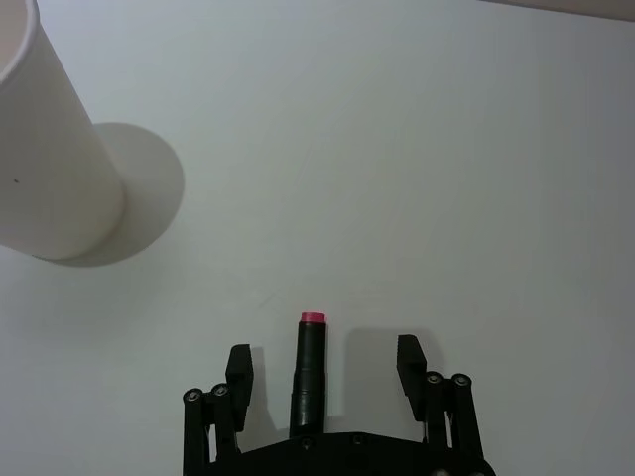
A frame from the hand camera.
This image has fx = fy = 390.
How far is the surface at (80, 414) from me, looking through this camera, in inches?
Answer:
7.8in
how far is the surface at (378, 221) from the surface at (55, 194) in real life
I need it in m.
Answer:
0.172m
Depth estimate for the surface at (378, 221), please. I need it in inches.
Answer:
9.8in
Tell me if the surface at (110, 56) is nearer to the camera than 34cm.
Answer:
yes
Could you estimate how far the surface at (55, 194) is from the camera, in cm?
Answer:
15.8cm
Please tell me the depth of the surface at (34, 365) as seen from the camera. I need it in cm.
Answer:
20.4cm
